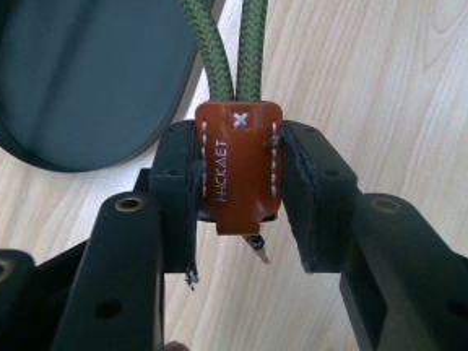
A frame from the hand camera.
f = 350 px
Measured across, the tan leather charm at (238,125) comes to 0.021 m.
The camera sees the tan leather charm at (238,125) at a depth of 0.099 m.
Tip to tip, the tan leather charm at (238,125) measures about 0.039 m.
